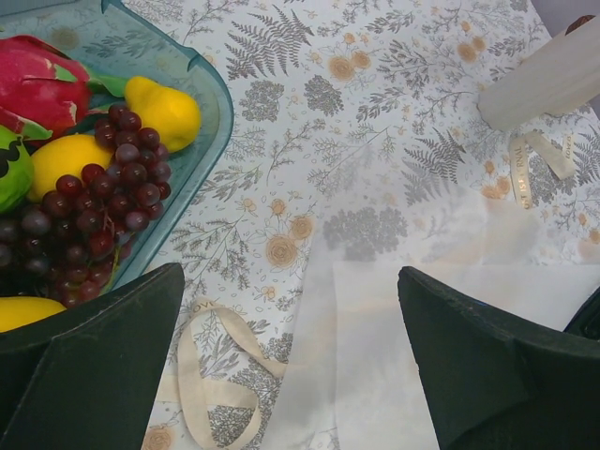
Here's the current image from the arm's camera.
Camera distance of the spot at pixel 133,177?
It's about 32 cm away.
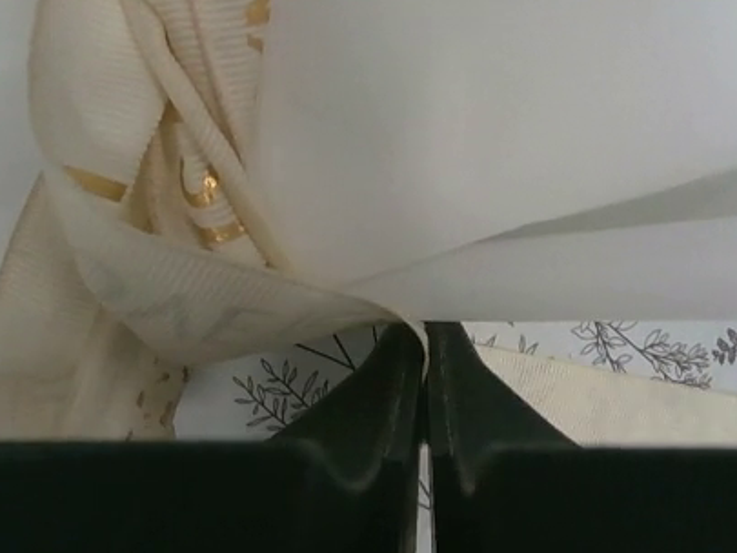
Camera distance of the spot at pixel 270,230?
It's about 11 cm away.
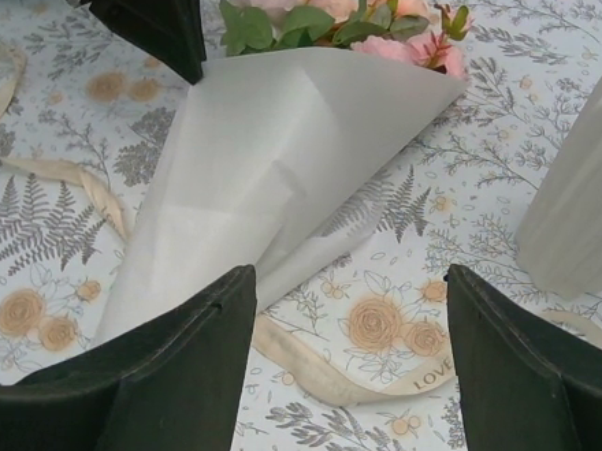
Camera distance of the spot at pixel 509,309?
It's about 10 cm away.
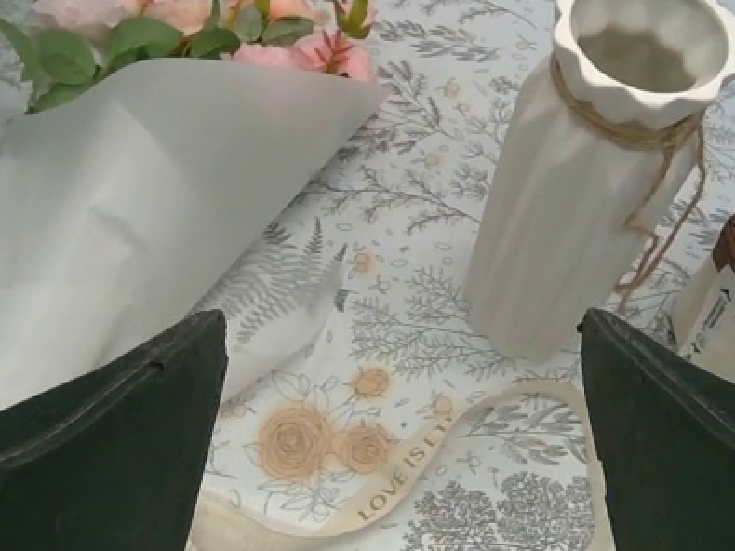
Camera distance of the spot at pixel 294,386?
It's about 44 cm away.
